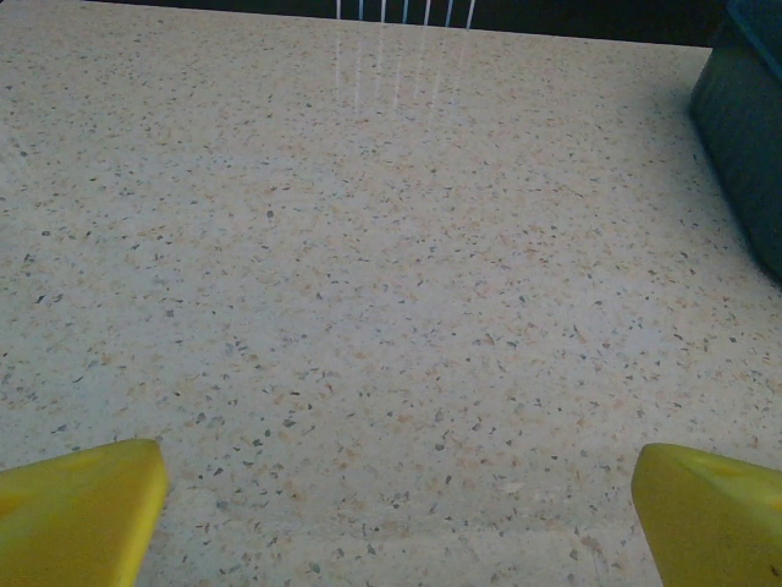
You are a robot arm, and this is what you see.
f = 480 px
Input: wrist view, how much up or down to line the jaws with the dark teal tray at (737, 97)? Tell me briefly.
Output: You need 2.0 inches up.
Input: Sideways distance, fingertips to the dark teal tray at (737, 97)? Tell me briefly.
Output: 7.8 inches right, roughly.
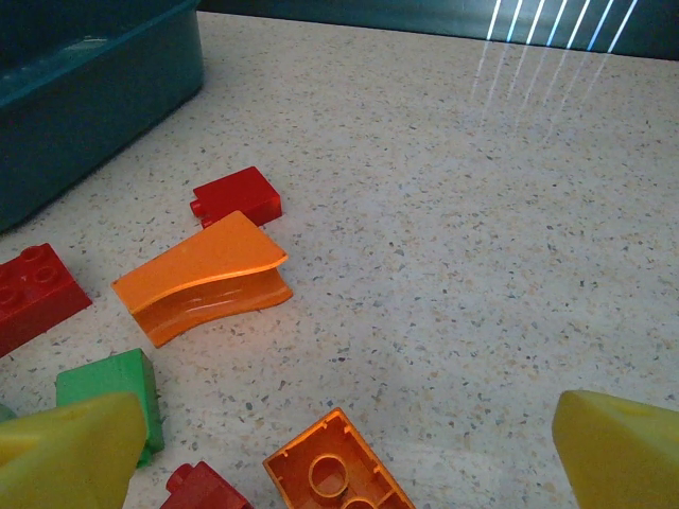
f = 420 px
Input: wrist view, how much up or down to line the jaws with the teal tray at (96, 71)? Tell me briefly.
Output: You need 2.5 inches up.
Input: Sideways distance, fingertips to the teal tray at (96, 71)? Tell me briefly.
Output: 5.3 inches left, roughly.
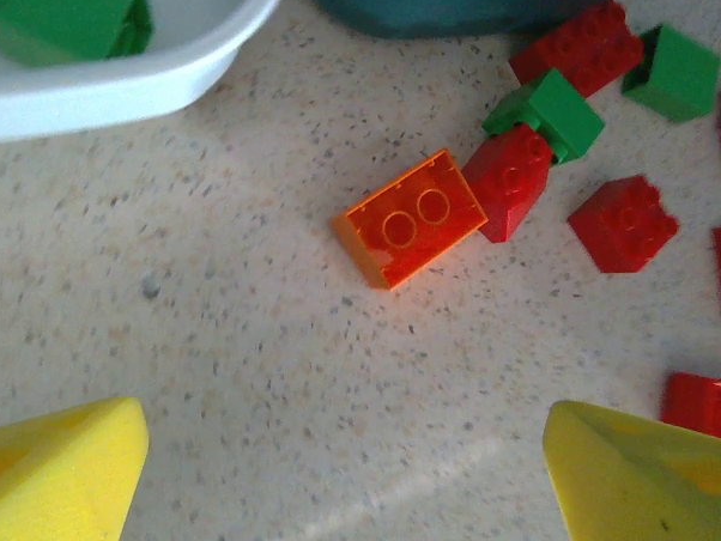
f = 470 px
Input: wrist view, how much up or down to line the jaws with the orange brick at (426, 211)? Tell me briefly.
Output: You need 0.4 inches up.
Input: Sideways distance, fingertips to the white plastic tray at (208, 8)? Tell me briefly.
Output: 2.0 inches left, roughly.
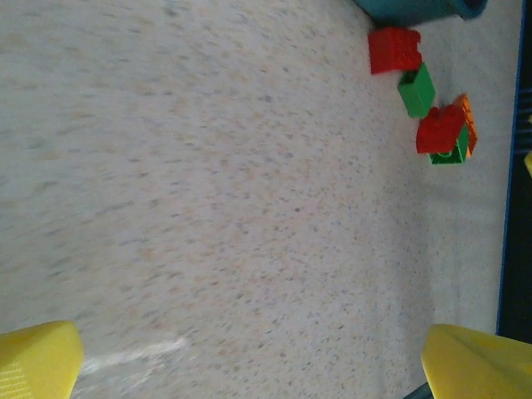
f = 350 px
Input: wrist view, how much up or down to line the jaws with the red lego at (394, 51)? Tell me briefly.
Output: You need 2.5 inches up.
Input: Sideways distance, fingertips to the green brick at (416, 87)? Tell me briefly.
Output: 5.8 inches right, roughly.
